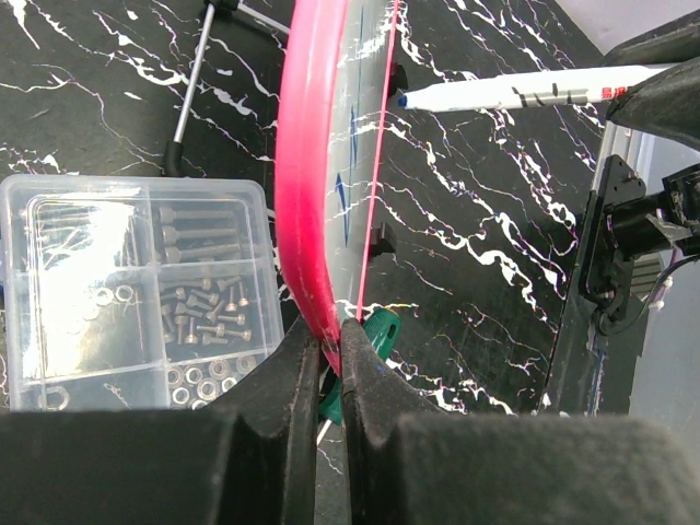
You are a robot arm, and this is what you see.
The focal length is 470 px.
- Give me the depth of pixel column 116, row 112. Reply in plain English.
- The depth is 11.4 inches.
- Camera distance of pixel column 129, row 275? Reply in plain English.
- It's roughly 9.2 inches from the lens.
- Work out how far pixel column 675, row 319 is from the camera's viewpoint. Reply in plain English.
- About 22.8 inches.
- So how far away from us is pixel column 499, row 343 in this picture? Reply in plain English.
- I'd estimate 16.4 inches.
